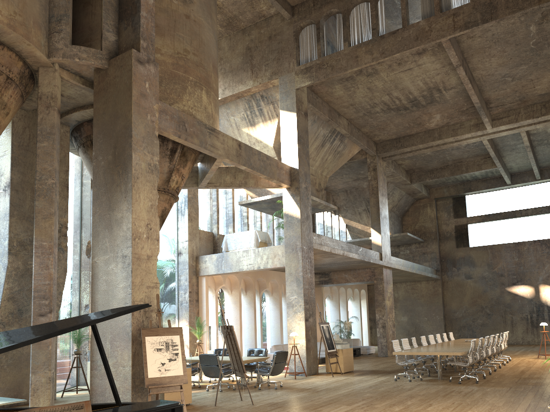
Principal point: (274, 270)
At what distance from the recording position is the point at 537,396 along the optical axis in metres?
8.99

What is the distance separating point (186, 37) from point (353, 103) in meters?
7.73

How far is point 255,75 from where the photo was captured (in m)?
15.6

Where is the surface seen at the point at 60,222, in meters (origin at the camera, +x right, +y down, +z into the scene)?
(-4.89, -1.07, 10.79)

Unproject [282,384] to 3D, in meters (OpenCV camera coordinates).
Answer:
(0.20, 2.92, 11.94)

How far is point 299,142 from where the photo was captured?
14.6 metres

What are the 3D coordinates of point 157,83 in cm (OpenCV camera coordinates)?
(-220, -348, 880)

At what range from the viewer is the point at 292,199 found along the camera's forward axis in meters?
14.4

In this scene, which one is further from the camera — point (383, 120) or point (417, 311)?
point (417, 311)

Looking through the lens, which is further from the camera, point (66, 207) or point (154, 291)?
point (66, 207)

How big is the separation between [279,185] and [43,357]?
857 cm

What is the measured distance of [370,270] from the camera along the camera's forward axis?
2056 centimetres

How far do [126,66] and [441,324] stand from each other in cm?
2384

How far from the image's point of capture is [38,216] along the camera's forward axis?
8.29m

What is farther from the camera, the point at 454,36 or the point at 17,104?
the point at 454,36

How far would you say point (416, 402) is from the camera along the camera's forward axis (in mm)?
8831

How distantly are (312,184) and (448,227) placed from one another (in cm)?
1264

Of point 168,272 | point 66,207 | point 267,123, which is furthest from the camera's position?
point 168,272

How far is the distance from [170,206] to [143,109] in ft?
12.7

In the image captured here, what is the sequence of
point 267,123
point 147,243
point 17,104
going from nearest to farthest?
point 147,243 → point 17,104 → point 267,123

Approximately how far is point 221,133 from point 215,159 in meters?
0.67

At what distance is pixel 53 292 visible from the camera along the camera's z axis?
8267 millimetres

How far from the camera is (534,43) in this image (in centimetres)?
1363
